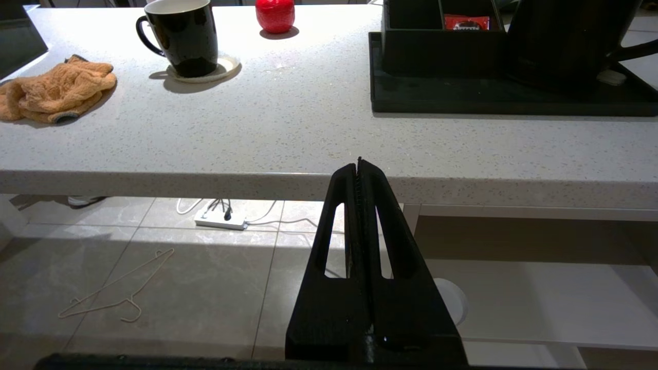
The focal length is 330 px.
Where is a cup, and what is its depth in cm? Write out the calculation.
Position in the image: (186, 37)
Edge pixels: (157, 41), (216, 32)
Apparent size = sqrt((216 - 157)^2 + (41 - 32)^2) = 60 px
Actual size ≈ 8.3 cm
Distance = focal length * actual size / apparent size = 330 * 8.3 / 60 = 45.7 cm
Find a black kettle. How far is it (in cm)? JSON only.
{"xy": [565, 40], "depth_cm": 39.1}
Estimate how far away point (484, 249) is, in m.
0.669
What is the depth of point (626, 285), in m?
0.595
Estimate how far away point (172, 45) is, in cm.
45.9
